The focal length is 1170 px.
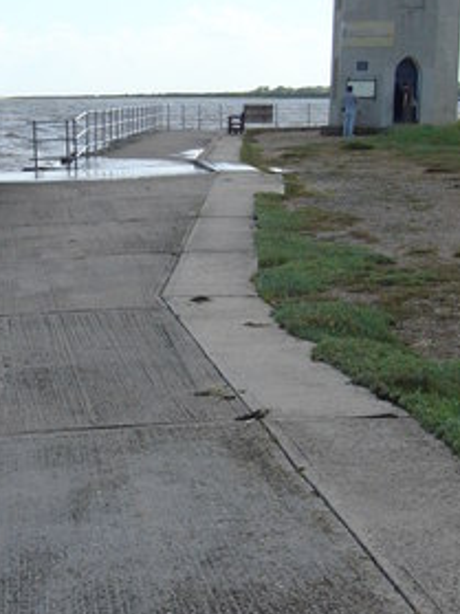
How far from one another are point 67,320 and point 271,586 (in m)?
5.01

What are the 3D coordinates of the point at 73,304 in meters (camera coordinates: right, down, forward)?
(-1.26, -0.02, 9.41)

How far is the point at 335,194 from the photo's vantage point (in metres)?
19.3

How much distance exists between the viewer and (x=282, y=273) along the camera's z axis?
34.8 feet

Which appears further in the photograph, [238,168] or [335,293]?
[238,168]

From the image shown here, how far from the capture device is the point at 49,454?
560 centimetres

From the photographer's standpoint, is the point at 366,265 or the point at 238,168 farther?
the point at 238,168

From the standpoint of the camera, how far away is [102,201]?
17.2 m

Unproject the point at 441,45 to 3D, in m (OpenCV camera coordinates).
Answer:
(6.99, -8.70, 39.21)

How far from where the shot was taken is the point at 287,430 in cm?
592

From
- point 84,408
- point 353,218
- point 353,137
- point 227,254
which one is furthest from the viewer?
point 353,137

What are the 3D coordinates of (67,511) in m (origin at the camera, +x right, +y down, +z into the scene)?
(-0.67, 0.84, 4.81)

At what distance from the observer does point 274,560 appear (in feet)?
14.1

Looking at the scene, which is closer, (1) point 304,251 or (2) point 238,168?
(1) point 304,251

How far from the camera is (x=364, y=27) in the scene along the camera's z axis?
3846 centimetres

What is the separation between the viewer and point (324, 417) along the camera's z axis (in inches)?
242

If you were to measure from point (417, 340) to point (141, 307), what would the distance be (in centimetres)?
223

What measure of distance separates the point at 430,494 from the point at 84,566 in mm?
1574

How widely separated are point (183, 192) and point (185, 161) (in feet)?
24.7

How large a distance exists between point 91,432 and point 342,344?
229 cm

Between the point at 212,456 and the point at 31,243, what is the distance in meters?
8.05

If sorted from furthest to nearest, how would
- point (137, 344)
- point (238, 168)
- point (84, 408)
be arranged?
point (238, 168) > point (137, 344) > point (84, 408)

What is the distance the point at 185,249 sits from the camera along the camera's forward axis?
1227 centimetres
